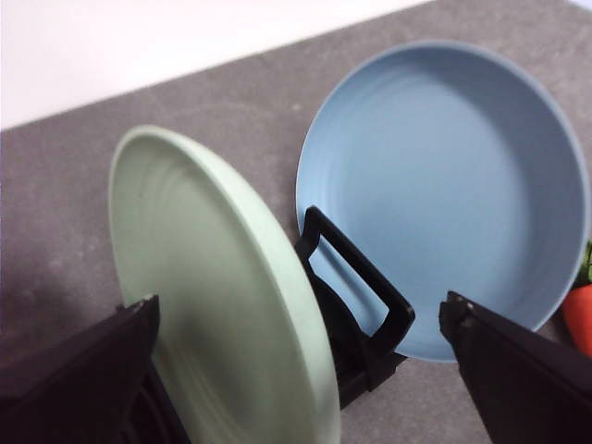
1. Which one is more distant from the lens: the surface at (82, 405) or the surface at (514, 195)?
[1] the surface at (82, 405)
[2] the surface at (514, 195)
[2]
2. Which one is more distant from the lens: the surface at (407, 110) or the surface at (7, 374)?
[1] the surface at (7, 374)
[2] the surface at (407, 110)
[2]
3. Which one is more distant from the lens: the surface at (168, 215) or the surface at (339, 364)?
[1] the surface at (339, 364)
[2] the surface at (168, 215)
[1]
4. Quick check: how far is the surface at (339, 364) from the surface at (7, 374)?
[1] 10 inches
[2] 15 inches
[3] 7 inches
[1]
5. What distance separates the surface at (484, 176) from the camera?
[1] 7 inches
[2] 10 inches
[2]
